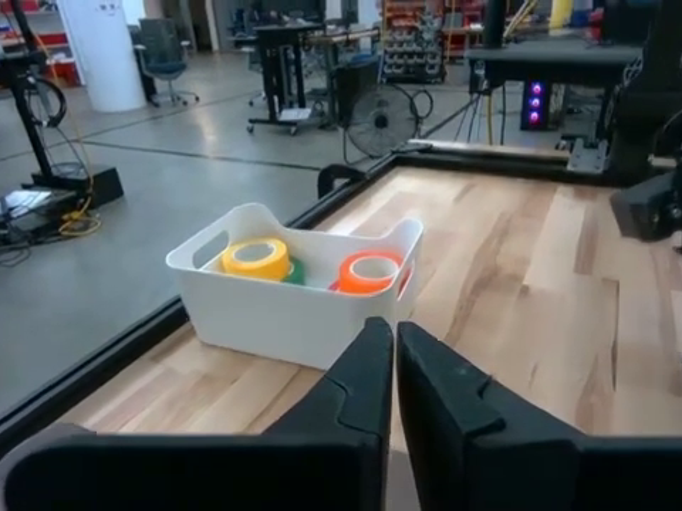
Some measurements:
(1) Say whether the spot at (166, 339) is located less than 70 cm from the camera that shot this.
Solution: Yes
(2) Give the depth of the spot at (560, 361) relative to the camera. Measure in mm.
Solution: 359
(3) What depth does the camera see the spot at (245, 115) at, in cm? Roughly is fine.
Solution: 500
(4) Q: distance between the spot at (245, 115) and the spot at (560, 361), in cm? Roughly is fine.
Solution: 505
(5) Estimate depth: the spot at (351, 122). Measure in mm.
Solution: 3510
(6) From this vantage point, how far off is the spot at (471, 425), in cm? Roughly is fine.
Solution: 6
